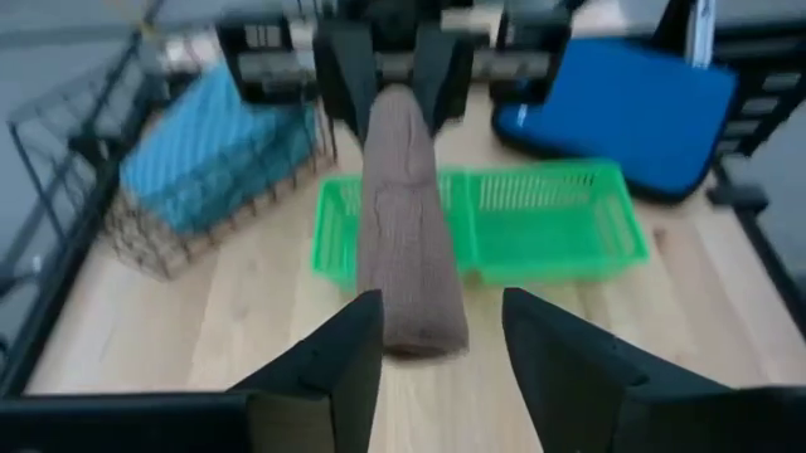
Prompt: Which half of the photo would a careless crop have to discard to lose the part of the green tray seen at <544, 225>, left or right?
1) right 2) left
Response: 1

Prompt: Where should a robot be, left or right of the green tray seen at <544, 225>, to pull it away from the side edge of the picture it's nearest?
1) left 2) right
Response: 1

